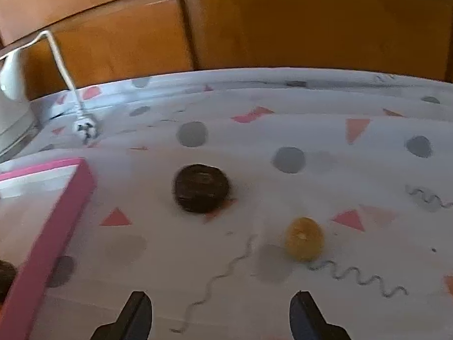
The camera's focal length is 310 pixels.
Which of the two, the small tan round fruit near (304, 240) or the dark round fruit near (200, 186), is physically smaller?
small tan round fruit
Which way does the small tan round fruit near (304, 240) have to go in the picture to reach the dark round fruit near (200, 186)? Up or down?
up
Pretend the robot grabs the small tan round fruit near (304, 240) and brings it to the dark round fruit near (200, 186). Does the gripper carry it left or right in the frame?
left
With respect to the camera, is the tray near (35, 204) moved farther or closer when it's brought to the small tan round fruit near (304, 240)?
closer
Keeping the camera still, which direction would the tray near (35, 204) have to move to be centred left-to-right in the image? Answer left or right.
right
